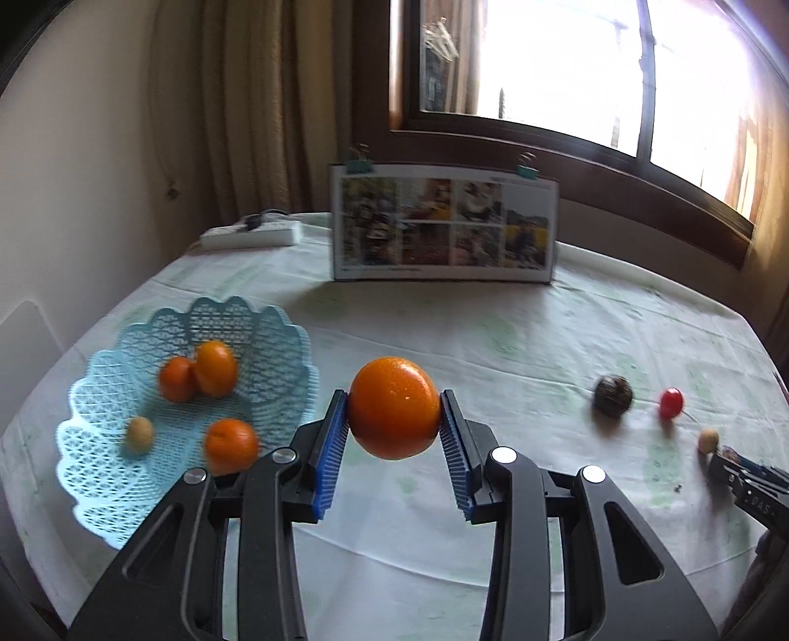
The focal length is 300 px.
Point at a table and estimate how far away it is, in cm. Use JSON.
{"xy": [493, 316], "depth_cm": 31.3}
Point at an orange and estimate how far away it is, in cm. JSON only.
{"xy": [393, 407], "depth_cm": 10.2}
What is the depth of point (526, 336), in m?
0.285
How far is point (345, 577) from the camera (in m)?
0.119
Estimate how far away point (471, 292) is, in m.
0.351
